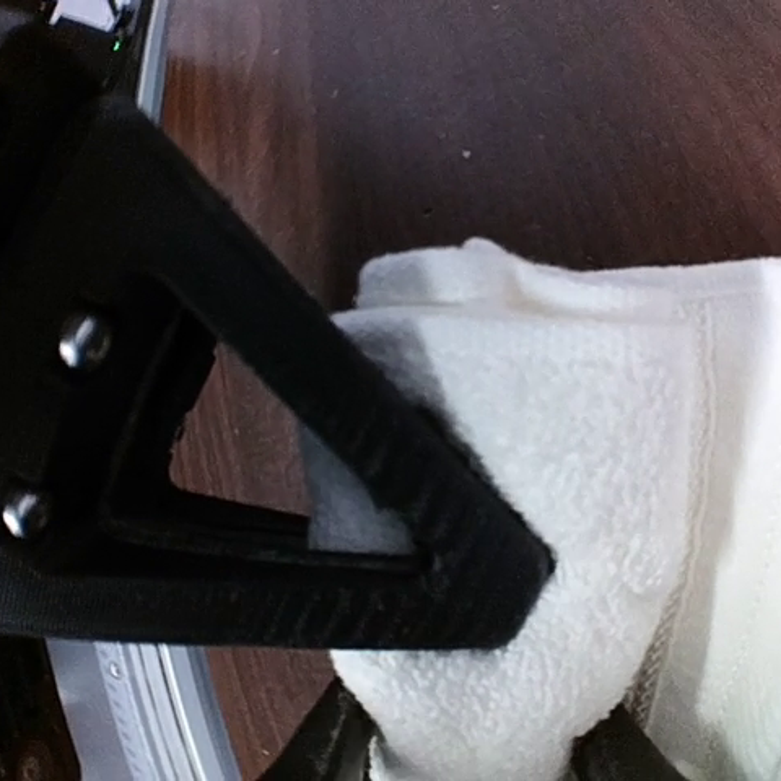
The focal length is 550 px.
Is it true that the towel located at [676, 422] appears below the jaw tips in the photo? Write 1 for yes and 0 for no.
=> 0
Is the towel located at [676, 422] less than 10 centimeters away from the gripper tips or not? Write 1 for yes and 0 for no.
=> 1
